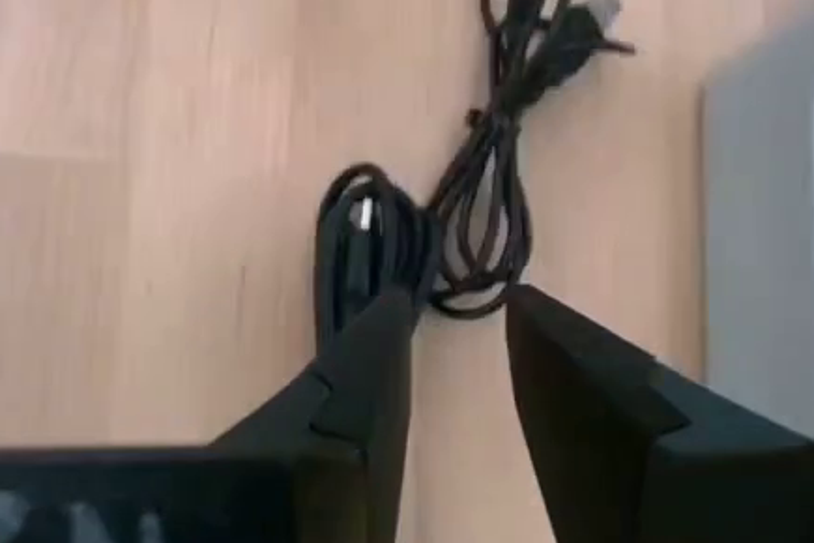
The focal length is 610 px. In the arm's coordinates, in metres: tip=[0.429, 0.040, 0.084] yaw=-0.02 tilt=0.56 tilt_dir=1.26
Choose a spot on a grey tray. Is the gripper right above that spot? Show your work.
Grey tray: pixel (784, 158)
Where the gripper would land: (386, 319)
Offset right in the picture ≈ 0.114 m
Offset up in the picture ≈ 0.048 m
Picture right, in the arm's axes = (cos(yaw), sin(yaw)) = (cos(-0.02), sin(-0.02)) = (1.000, -0.020)
Picture up, in the arm's axes = (-sin(yaw), cos(yaw)) = (0.020, 1.000)
Move = offset right * picture right + offset up * picture up = 0.114 * (1.000, -0.020) + 0.048 * (0.020, 1.000) = (0.115, 0.046) m
Target = tip + move = (0.429, 0.040) + (0.115, 0.046) = (0.544, 0.086) m
Length of the move = sqrt(0.115^2 + 0.046^2) = 0.124 m
Lined up (within 0.02 m)? 0.124 >= 0.02, so no
